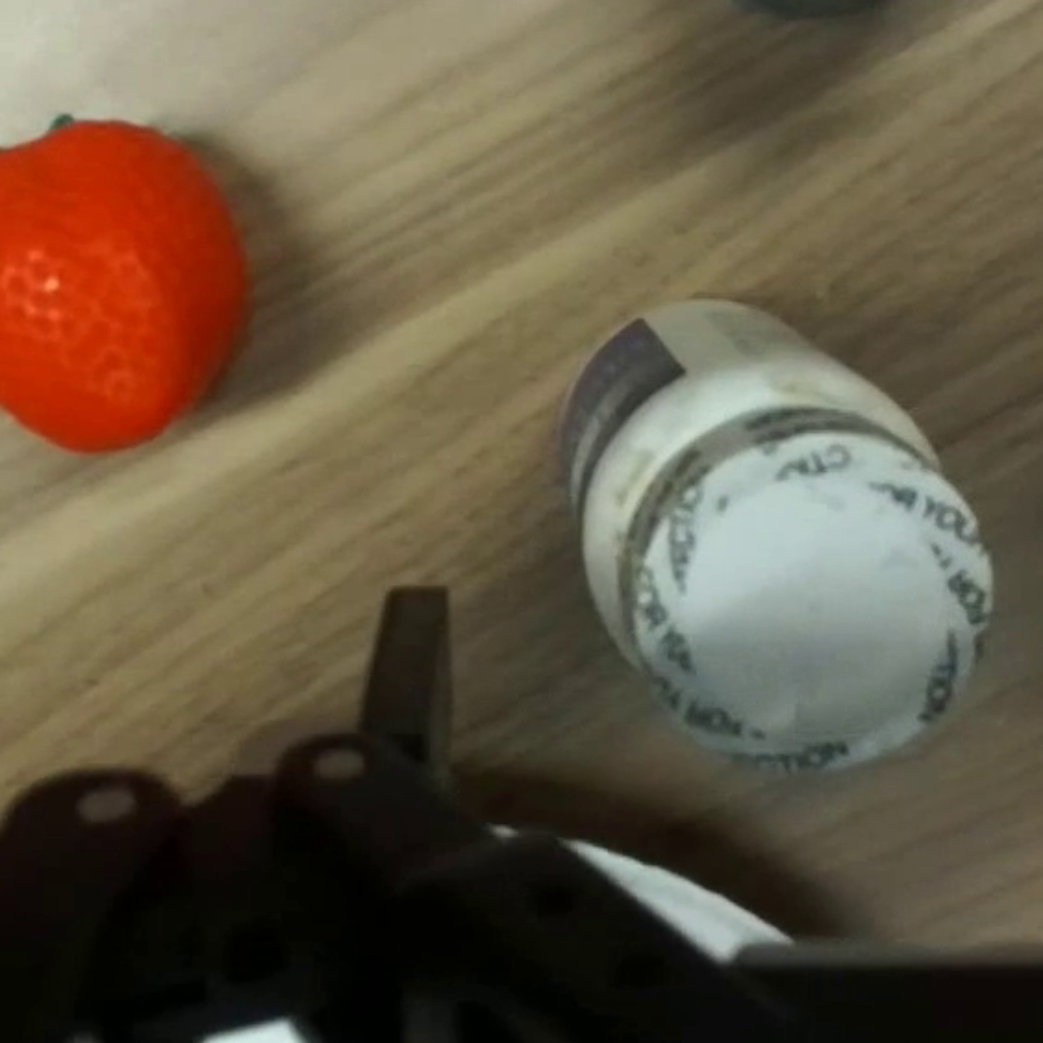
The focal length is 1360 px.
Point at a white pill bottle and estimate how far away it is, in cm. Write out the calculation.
Pixel: (806, 610)
Edge pixels: (623, 659), (908, 413)
Apparent span = √((908 − 623)² + (659 − 413)²) = 376 px
Real span ≈ 4.4 cm
Distance = focal length × real span ÷ apparent span = 1360 × 4.4 ÷ 376 = 15.9 cm
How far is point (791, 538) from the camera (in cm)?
14.5
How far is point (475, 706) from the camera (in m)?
0.240
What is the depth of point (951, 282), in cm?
22.3
